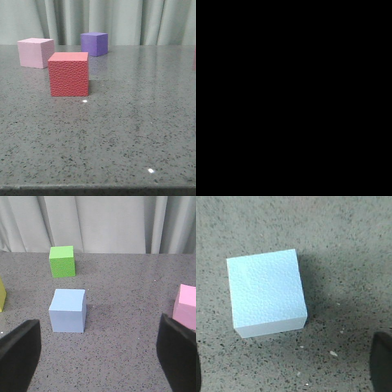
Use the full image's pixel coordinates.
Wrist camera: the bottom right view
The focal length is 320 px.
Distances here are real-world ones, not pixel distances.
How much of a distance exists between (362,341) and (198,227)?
0.21 metres

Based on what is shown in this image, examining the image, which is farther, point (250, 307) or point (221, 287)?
point (221, 287)

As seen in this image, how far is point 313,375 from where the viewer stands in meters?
0.30

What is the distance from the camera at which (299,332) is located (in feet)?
1.03

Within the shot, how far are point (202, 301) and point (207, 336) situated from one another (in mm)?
36

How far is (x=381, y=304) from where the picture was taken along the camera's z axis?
0.32m

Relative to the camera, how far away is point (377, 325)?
318mm

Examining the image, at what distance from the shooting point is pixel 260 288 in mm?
261

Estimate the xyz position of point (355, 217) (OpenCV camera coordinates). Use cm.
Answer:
(6.8, -8.5, 34.9)

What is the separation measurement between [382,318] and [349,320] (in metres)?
0.03

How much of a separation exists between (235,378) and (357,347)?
11.9cm

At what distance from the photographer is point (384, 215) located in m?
0.35

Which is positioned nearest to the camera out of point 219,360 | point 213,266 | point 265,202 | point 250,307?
point 250,307

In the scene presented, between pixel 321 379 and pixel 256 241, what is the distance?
15.4 cm

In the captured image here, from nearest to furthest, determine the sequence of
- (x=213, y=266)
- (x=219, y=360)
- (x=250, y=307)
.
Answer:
(x=250, y=307) → (x=219, y=360) → (x=213, y=266)

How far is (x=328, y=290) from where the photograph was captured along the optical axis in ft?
1.07

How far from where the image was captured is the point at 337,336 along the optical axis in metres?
0.31

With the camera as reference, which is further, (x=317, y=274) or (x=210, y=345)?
(x=317, y=274)

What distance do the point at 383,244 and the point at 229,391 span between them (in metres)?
0.22

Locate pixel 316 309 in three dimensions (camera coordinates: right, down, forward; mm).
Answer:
(23, 15, 320)

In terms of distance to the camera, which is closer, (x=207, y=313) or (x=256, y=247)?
(x=207, y=313)

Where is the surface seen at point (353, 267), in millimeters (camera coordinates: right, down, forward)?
(62, -28, 333)

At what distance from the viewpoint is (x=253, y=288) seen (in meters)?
0.26
